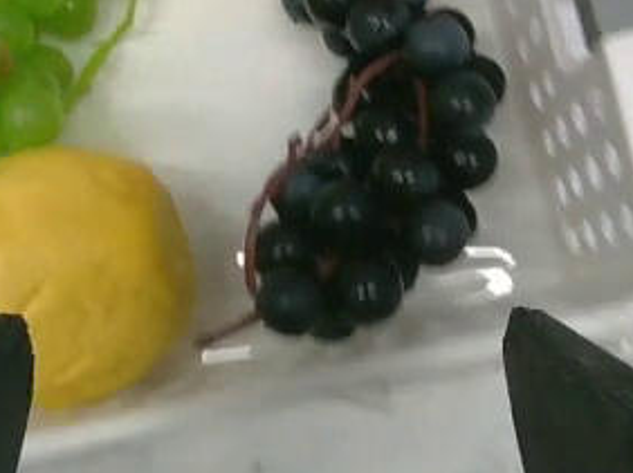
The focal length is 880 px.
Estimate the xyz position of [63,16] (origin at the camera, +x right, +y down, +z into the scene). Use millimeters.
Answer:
(-80, -69, 274)

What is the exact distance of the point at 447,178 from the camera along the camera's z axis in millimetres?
243

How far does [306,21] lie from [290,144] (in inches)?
1.60

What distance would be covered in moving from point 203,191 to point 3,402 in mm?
157

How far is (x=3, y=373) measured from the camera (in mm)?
135

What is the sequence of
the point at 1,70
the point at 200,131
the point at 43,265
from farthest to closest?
the point at 200,131 → the point at 1,70 → the point at 43,265

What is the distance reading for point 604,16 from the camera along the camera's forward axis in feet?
0.661

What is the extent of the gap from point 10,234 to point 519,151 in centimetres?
15.5

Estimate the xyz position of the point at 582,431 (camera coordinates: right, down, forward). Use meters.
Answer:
(0.033, 0.024, 0.110)

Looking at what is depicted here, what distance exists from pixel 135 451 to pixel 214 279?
61 mm

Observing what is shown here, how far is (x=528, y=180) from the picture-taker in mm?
277

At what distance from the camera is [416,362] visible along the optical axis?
0.662 ft

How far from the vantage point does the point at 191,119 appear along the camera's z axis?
0.288 metres

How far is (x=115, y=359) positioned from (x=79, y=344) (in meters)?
0.012

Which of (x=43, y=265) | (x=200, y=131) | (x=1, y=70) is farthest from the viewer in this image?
(x=200, y=131)

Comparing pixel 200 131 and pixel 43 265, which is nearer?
pixel 43 265

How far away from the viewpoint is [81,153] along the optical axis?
237 millimetres

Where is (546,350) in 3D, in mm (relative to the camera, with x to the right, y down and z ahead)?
(33, 16, 126)

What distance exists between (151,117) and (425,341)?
133 mm

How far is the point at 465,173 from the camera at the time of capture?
0.798 ft

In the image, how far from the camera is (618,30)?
201 mm
